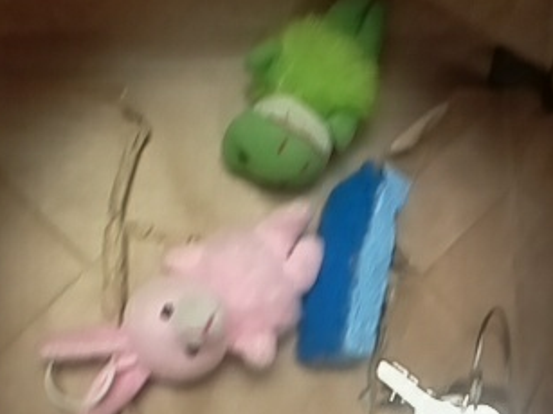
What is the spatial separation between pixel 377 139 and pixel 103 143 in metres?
0.113

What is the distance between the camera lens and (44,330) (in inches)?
8.52

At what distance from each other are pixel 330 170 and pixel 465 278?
0.232ft

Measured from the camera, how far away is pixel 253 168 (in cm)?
23.4

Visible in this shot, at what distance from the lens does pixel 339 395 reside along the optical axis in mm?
238

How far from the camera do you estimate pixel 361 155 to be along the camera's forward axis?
0.851 ft

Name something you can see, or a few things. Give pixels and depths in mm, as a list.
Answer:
- blue sponge [350,267]: 221 mm
- pink bunny [195,321]: 191 mm
- green plush toy [298,103]: 231 mm

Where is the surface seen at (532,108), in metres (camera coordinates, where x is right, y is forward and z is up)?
(0.101, 0.262, 0.039)

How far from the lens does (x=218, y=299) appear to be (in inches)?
7.89

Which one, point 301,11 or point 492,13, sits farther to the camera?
point 301,11

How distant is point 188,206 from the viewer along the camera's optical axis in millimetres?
244

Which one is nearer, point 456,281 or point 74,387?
point 74,387

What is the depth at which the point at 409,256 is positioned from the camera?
25.6cm

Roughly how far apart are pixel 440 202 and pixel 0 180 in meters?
0.181

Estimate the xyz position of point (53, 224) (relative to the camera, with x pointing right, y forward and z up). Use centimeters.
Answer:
(-8.8, 22.9, -0.5)

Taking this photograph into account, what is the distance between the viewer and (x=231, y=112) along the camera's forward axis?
0.257 meters

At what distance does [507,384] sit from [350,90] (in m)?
0.132
